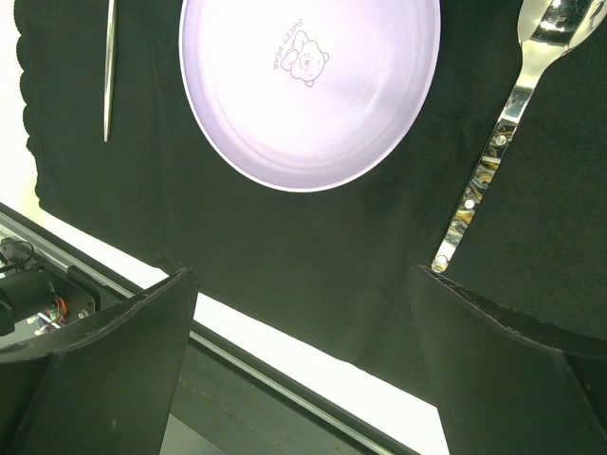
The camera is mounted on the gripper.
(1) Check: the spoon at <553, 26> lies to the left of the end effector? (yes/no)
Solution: no
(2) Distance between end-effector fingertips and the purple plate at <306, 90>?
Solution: 18.5 centimeters
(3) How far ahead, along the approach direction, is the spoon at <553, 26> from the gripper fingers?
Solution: 14.1 centimeters
